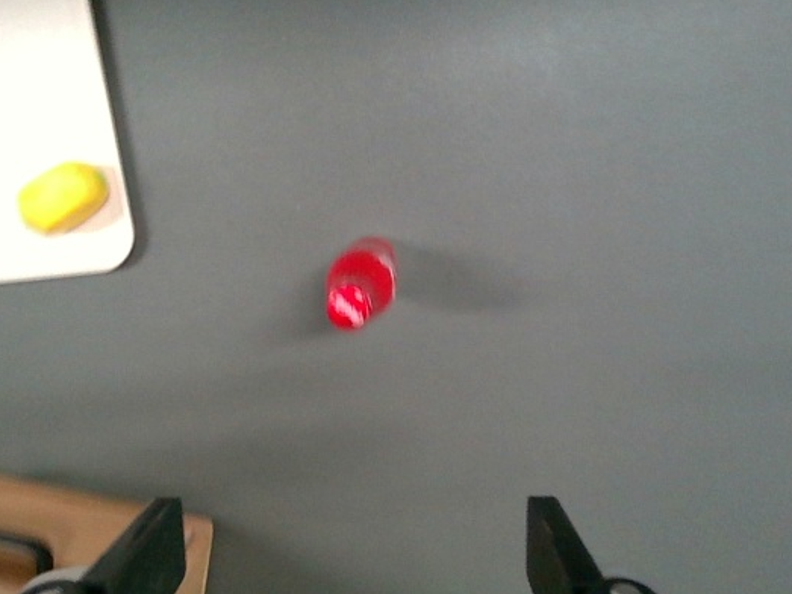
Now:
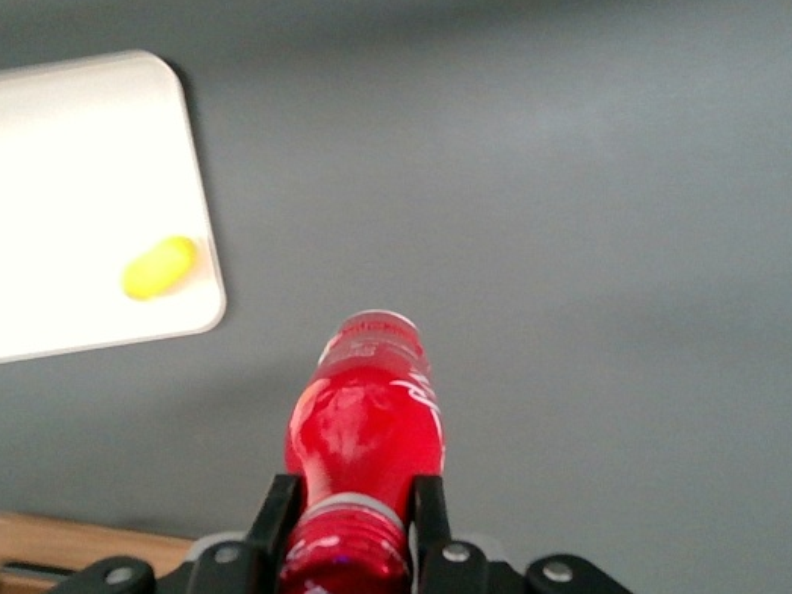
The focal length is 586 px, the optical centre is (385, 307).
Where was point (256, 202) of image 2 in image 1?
[171, 130]
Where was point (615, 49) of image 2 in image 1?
out of view
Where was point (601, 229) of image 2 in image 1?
[551, 177]
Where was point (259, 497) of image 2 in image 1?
[170, 456]
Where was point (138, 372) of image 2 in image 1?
[43, 312]
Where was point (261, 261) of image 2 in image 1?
[175, 196]
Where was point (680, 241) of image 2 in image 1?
[640, 195]
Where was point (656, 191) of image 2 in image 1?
[614, 136]
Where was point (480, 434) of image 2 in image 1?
[409, 400]
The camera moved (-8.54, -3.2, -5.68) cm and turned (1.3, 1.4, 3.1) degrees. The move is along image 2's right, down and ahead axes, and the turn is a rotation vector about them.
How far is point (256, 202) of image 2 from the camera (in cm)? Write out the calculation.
In image 1: (171, 130)
Lens distortion: small
Corrected for the turn = (171, 130) rotated by (-1.3, -1.4, -3.1) degrees = (147, 155)
Shift in x = 147 - 256 = -109 px
Pixels from centre = 147 - 385 = -238 px
Depth = (focal length * move right - pixels from centre * move ahead) / shift = (586 * (-8.54) - (-238) * (-5.68)) / (-109) = (-5004.44 - 1351.84) / (-109) = -6356.28 / (-109) = 58.3 cm
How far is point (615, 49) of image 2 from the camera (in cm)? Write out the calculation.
In image 1: out of view, so can't triangulate
Depth by eye ~ 53.2 cm
